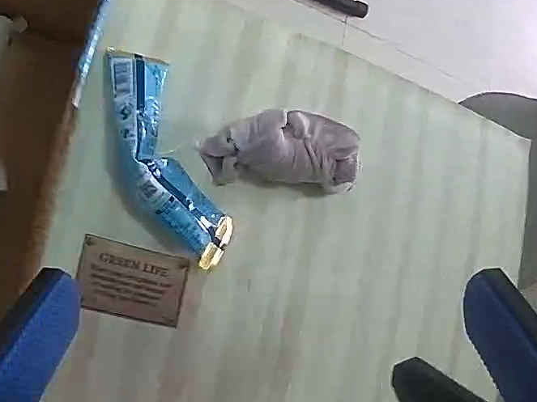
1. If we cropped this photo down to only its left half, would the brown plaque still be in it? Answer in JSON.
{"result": "yes"}
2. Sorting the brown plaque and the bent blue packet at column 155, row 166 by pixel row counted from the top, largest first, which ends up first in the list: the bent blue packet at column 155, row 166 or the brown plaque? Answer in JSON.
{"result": "the brown plaque"}
